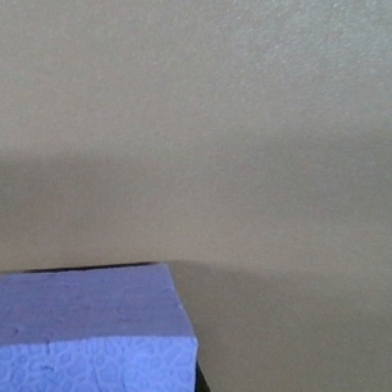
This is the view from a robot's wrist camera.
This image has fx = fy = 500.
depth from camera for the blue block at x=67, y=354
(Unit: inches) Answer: About 4.5 in.
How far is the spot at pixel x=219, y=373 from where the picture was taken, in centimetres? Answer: The camera is 19.8 cm from the spot at pixel x=219, y=373.
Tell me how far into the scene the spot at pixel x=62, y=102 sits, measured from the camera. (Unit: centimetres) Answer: Roughly 17.0 cm.
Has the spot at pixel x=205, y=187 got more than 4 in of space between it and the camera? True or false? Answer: true
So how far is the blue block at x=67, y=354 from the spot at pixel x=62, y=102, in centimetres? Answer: My estimate is 9.1 cm.
